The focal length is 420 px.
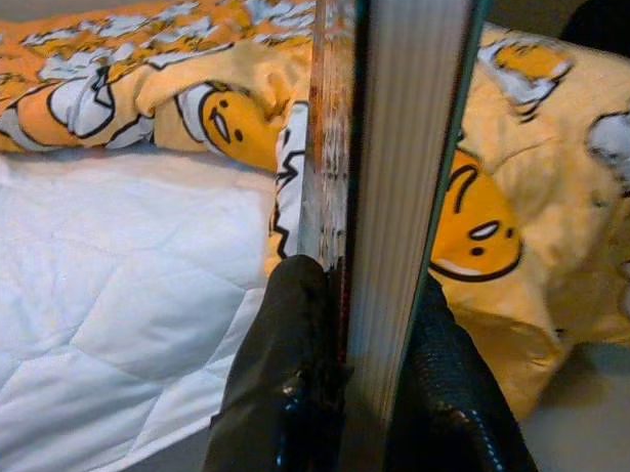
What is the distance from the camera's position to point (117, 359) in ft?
1.14

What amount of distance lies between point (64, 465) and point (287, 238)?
0.855 feet

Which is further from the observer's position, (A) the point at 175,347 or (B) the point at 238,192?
(B) the point at 238,192

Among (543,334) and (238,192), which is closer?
(543,334)

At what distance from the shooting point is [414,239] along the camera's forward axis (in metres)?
0.06

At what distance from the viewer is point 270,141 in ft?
1.41

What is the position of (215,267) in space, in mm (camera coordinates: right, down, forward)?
(-92, 29, 385)

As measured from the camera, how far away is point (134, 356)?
1.158ft

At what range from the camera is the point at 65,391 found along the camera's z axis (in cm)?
33.3

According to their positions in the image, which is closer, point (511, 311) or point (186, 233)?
point (511, 311)

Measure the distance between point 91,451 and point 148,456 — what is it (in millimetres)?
45

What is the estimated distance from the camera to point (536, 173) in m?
0.49

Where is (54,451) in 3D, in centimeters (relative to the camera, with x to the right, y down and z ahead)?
(-21.0, 17.3, 33.3)

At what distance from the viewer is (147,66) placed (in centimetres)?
47.3

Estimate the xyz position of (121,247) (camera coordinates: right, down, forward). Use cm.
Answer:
(-18.7, 1.1, 39.8)

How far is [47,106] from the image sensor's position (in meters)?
0.50

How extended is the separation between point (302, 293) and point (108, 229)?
15.77 inches

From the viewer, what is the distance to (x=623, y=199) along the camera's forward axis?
54.6 cm

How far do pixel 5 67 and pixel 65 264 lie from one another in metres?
0.71

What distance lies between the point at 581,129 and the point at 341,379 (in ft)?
1.95

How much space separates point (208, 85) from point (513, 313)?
0.38m
